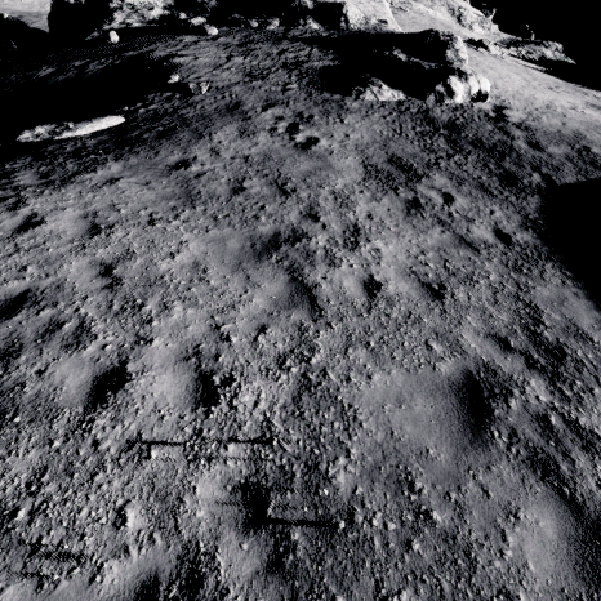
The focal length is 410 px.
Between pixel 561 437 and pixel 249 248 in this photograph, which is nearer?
pixel 561 437

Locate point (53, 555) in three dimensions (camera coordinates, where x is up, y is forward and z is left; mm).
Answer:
(-1934, 3064, 1884)

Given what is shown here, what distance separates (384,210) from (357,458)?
247 inches

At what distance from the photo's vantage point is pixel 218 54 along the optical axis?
65.4 ft

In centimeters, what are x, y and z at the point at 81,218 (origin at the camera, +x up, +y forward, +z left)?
(148, 715, 396)

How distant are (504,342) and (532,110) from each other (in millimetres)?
17159

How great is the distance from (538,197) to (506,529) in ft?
32.1

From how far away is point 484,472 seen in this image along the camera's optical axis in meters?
4.21

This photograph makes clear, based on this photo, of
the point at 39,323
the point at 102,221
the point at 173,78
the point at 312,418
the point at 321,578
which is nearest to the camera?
the point at 321,578

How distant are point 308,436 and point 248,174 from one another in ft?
23.8

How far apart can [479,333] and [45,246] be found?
671 centimetres

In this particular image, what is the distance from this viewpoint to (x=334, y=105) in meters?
15.6

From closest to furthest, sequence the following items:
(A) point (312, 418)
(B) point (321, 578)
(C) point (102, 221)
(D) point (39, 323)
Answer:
1. (B) point (321, 578)
2. (A) point (312, 418)
3. (D) point (39, 323)
4. (C) point (102, 221)

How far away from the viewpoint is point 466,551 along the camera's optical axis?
3598mm

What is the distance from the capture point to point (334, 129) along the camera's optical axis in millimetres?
13500

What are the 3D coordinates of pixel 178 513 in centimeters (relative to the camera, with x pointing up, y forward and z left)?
(-181, 349, 104)

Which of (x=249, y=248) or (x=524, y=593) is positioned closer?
(x=524, y=593)

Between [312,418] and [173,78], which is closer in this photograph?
[312,418]

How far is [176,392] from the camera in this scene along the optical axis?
441 cm

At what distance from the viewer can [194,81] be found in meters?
14.8

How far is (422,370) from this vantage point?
5.29 meters

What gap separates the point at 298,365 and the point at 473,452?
2063 mm

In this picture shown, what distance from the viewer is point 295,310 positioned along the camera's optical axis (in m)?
5.94
